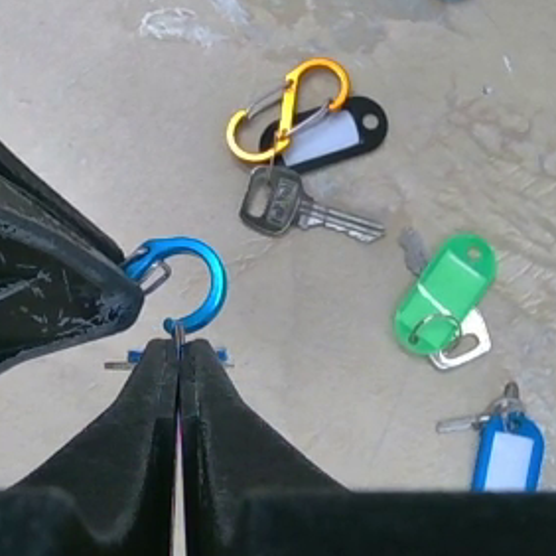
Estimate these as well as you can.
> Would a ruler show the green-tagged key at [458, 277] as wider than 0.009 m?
Yes.
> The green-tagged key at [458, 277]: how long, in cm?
5.0 cm.
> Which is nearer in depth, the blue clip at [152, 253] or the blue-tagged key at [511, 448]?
The blue clip.
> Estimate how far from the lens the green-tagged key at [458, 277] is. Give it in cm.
28.0 cm.
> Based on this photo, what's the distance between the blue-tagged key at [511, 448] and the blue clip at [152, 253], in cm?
17.1 cm.
